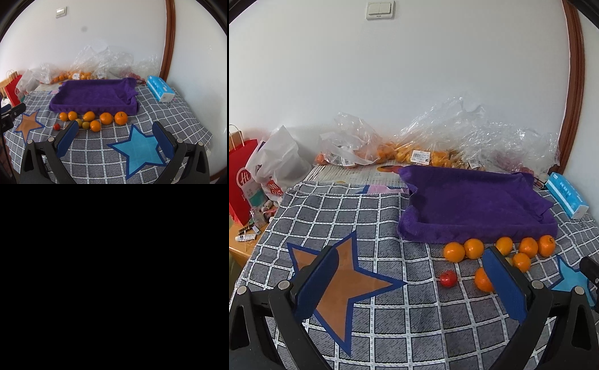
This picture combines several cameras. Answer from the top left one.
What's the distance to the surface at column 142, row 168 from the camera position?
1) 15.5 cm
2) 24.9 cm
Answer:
1) 15.5 cm
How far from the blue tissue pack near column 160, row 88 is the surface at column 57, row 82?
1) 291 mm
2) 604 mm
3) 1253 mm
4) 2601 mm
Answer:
2) 604 mm
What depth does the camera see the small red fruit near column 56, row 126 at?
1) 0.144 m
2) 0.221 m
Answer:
2) 0.221 m
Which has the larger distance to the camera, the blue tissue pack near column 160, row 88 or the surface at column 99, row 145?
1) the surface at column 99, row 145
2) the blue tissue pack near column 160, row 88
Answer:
2) the blue tissue pack near column 160, row 88
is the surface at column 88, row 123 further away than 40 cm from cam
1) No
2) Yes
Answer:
1) No
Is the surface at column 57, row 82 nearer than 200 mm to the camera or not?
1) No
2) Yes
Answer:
1) No
